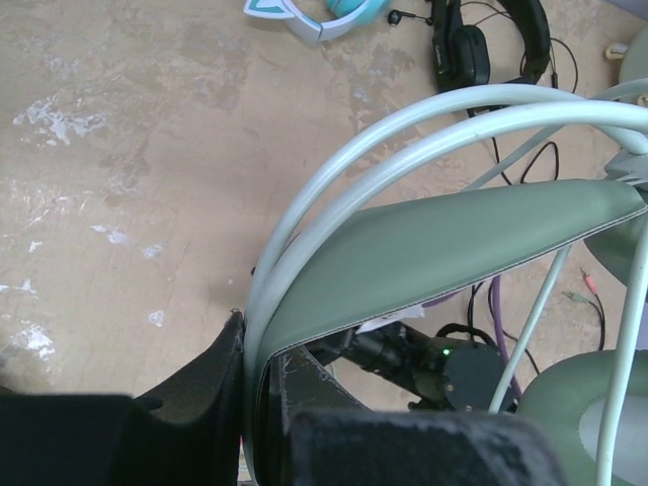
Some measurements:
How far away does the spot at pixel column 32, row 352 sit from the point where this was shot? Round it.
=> 39 cm, roughly.
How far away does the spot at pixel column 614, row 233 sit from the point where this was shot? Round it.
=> 16 cm, roughly.
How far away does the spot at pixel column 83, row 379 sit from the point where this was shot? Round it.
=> 41 cm, roughly.
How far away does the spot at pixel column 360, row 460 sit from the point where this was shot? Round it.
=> 3 cm, roughly.
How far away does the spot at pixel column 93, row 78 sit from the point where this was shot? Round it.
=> 40 cm, roughly.
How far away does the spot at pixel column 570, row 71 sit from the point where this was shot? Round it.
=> 66 cm, roughly.
